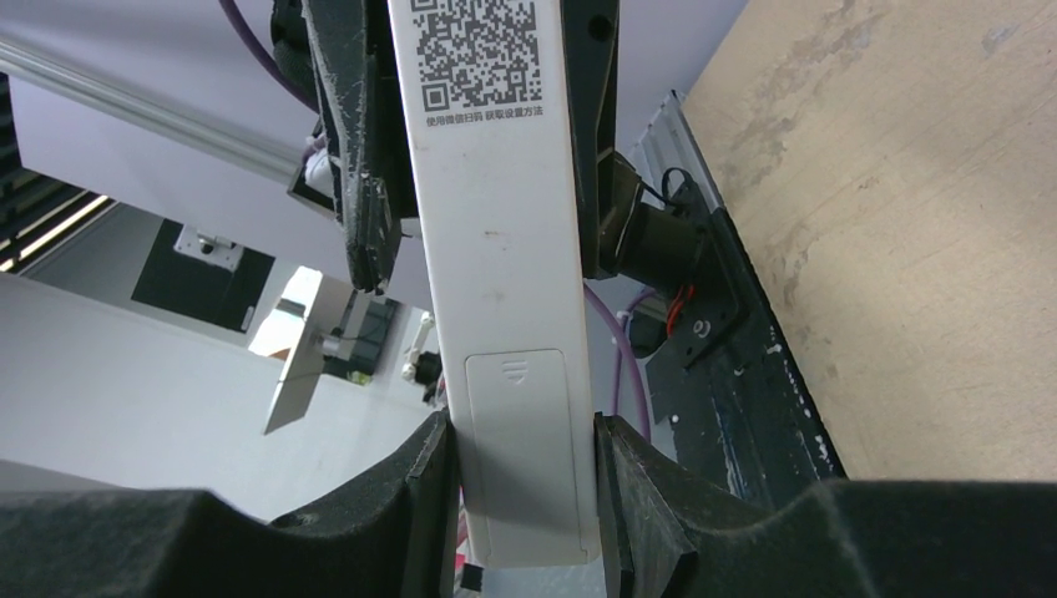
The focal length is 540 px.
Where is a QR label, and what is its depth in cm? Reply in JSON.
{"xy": [479, 42], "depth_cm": 11.0}
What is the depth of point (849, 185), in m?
0.332
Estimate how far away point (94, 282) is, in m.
2.648
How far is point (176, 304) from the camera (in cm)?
117.1
